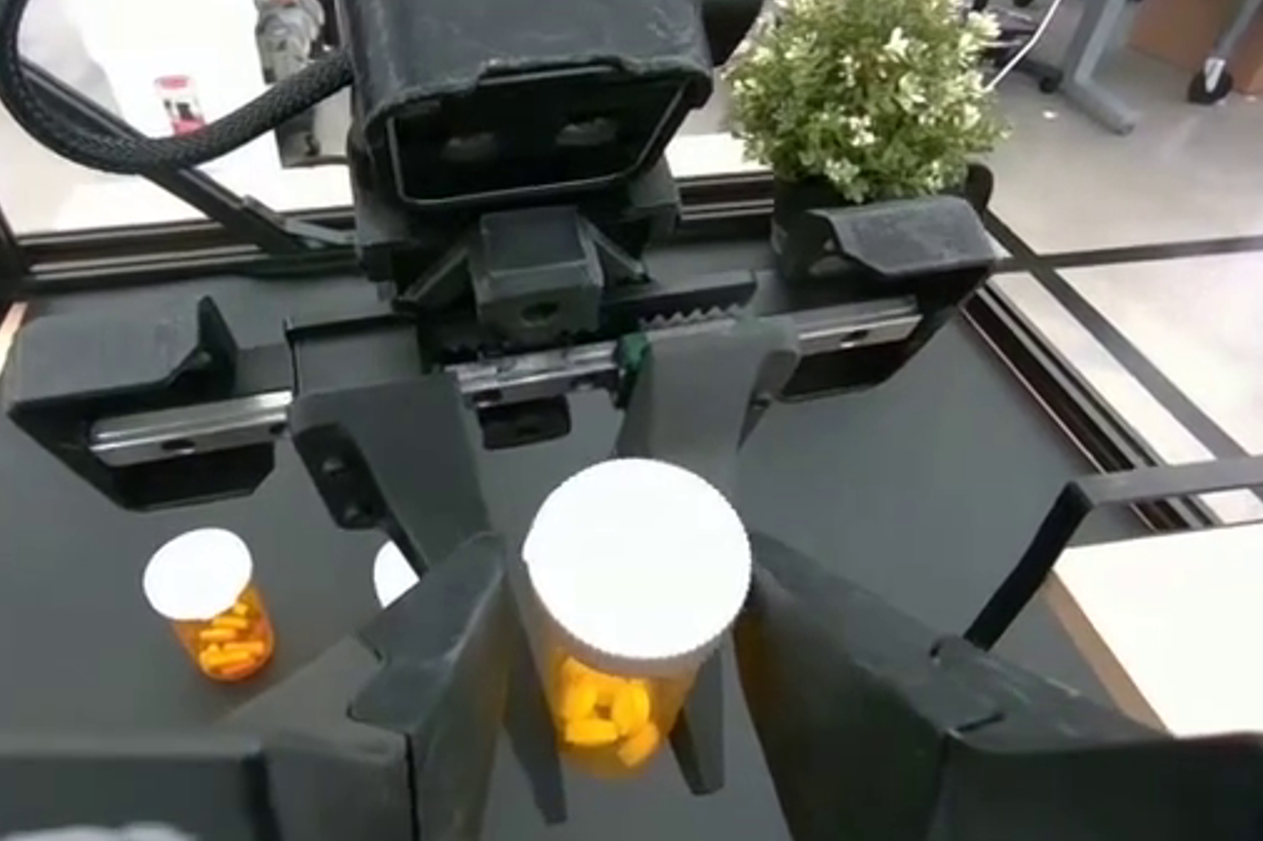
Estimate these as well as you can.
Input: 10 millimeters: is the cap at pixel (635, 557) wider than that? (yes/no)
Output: Yes.
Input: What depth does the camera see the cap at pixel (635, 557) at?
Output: Roughly 9.6 centimeters.
